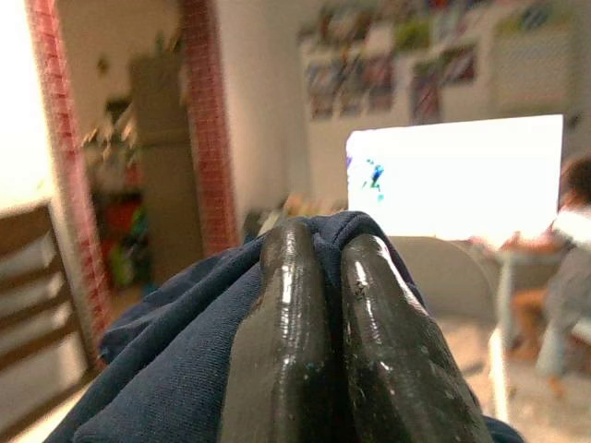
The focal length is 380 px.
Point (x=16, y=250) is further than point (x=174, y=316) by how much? 0.780 m
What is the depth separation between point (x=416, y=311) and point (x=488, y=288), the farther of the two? 0.680 m
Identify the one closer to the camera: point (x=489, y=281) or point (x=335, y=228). Point (x=335, y=228)
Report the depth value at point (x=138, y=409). 0.078 m
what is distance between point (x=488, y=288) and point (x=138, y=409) 0.791 m
